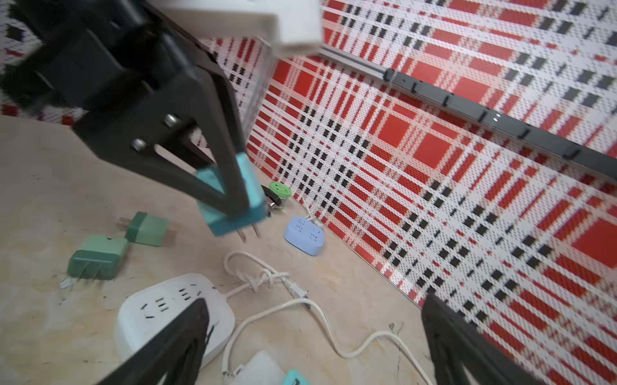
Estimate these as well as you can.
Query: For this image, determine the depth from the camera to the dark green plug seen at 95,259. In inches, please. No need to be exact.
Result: 10 in, roughly.
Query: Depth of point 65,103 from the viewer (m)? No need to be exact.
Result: It's 0.09 m away.
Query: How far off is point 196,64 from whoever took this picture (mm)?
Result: Roughly 107 mm from the viewpoint.
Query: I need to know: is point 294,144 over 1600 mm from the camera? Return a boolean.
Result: False
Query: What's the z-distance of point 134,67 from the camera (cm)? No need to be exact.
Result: The depth is 10 cm.
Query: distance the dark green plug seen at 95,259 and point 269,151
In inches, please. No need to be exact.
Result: Roughly 26 in in a straight line.
